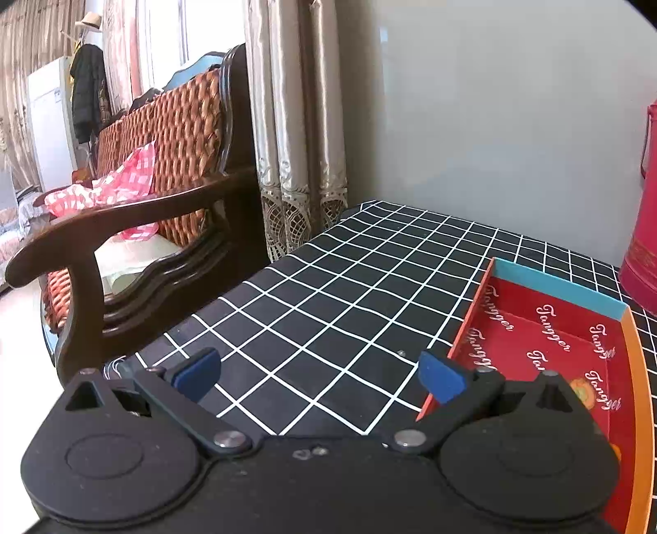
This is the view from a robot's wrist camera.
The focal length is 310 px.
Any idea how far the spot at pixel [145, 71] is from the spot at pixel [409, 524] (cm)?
185.7
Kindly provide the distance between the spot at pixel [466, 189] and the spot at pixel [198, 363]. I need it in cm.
53.5
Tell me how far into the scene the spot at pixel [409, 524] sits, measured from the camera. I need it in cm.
3.6
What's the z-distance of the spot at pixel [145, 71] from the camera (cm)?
114.0
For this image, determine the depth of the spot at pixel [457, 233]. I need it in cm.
45.3
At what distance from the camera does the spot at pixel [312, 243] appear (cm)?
44.6
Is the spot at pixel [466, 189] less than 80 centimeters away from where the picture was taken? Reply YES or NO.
YES
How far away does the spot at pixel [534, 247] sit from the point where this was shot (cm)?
40.5
